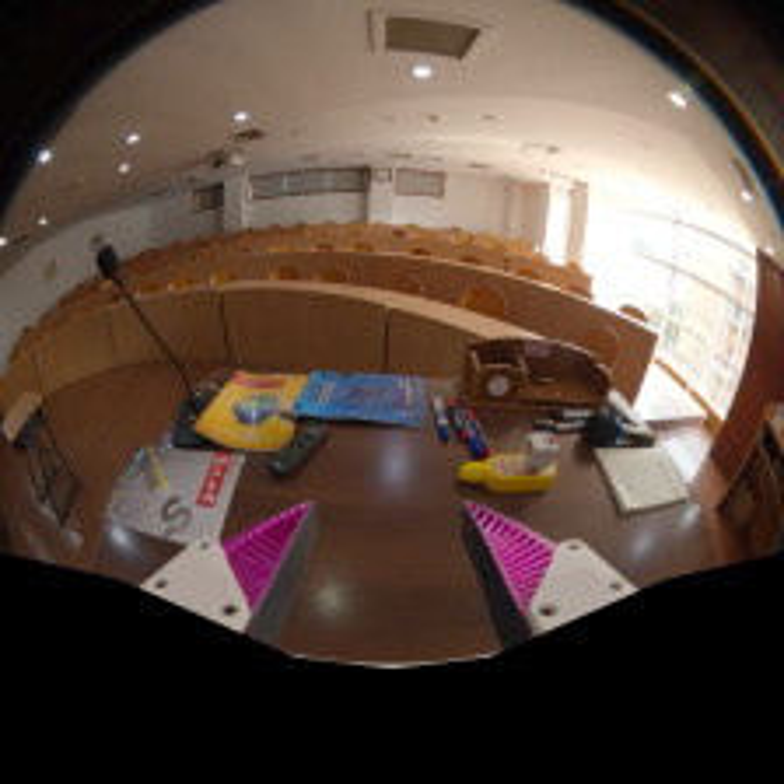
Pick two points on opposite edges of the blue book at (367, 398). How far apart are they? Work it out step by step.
True size ≈ 28.6 cm
Edges: (300, 395), (425, 402)
Size in pixels = √((425 − 300)² + (402 − 395)²) = 125 px
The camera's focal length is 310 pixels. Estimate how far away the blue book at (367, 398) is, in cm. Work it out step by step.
Distance from the camera = focal length × true size ÷ size in pixels = 310 × 28.6 ÷ 125 = 70.9 cm
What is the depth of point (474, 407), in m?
0.689
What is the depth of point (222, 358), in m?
2.687
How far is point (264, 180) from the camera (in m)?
5.536
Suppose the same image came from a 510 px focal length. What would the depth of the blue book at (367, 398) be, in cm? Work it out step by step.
Distance from the camera = focal length × true size ÷ size in pixels = 510 × 28.6 ÷ 125 = 116.7 cm
